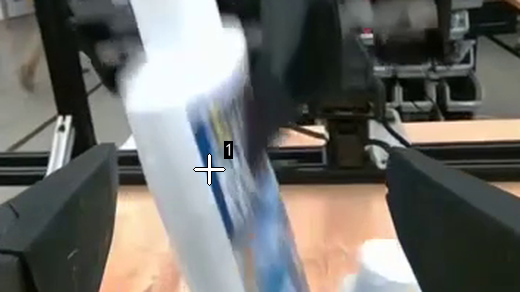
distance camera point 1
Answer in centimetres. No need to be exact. 12 cm.
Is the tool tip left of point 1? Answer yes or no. No.
